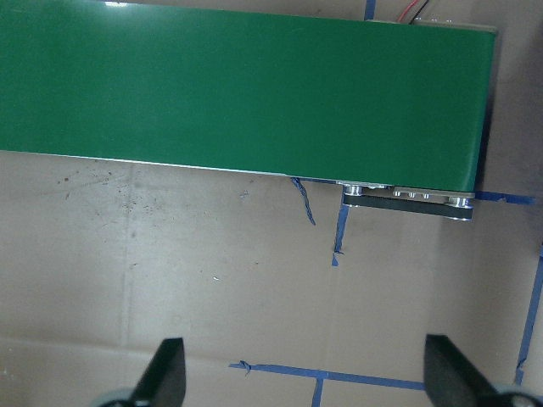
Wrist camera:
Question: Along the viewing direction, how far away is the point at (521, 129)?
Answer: 44.1 centimetres

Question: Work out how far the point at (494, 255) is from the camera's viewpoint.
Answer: 46.0 centimetres

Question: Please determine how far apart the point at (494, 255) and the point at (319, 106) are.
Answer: 27.6 centimetres

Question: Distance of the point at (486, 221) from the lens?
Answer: 45.5 centimetres

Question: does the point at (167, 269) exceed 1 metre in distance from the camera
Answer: Nope

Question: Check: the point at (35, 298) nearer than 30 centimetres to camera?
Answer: Nope

